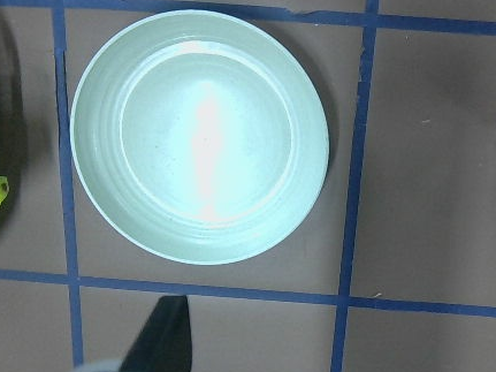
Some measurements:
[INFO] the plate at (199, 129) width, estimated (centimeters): 19
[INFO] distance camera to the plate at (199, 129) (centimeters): 42
